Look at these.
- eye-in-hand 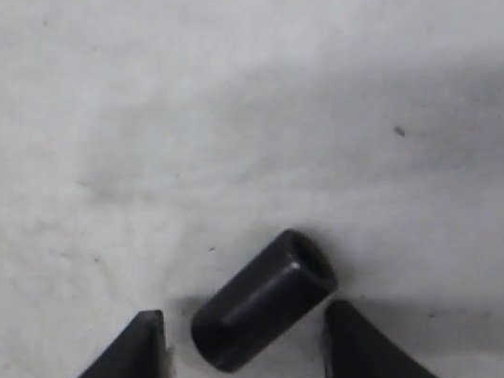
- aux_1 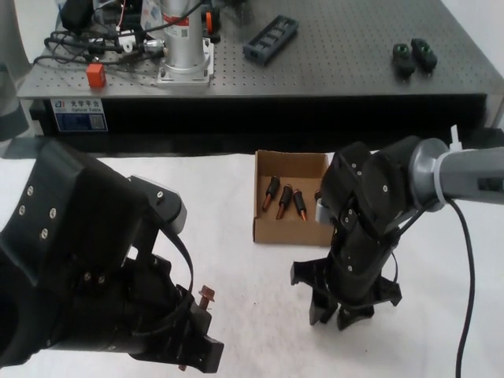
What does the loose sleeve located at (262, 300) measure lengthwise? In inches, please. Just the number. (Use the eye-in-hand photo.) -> 1.5
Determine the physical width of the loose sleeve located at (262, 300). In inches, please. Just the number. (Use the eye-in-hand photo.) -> 0.7
